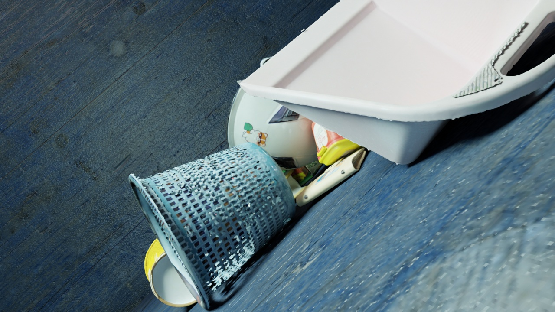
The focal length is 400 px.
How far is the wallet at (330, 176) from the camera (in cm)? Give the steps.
Edges: (295, 200), (366, 153)
True span ≈ 13.2 cm
Span in pixels = √((366 - 295)² + (200 - 153)²) = 85 px
Depth = focal length × true span / span in pixels = 400 × 13.2 / 85 = 62.1 cm
